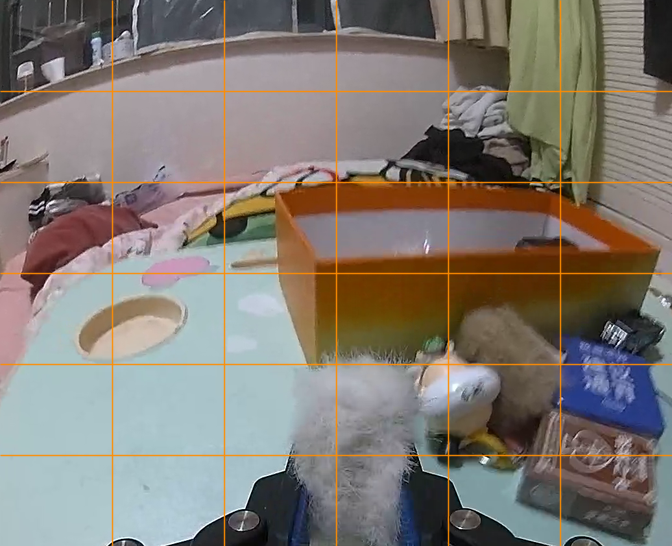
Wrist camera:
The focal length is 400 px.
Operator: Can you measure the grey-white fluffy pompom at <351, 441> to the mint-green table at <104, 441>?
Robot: 6.2 inches.
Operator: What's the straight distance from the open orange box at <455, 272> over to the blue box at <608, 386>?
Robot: 3.8 inches.
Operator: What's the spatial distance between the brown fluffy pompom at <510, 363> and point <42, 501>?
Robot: 9.2 inches.
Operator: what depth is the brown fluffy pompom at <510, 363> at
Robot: 6.3 inches.
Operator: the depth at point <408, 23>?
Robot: 56.4 inches.
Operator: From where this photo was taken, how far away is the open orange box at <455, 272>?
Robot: 7.2 inches.
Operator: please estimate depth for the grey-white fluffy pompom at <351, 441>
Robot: 3.7 inches.
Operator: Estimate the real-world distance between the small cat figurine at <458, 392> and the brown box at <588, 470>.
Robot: 2.5 inches.
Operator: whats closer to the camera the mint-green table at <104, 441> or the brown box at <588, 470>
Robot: The brown box.
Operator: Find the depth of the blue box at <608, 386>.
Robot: 6.2 inches.
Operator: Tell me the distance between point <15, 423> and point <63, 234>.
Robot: 34.9 inches.
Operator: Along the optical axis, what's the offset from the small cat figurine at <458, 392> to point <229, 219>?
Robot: 10.6 inches.
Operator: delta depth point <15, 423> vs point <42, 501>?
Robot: 1.8 inches.
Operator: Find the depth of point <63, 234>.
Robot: 34.3 inches.
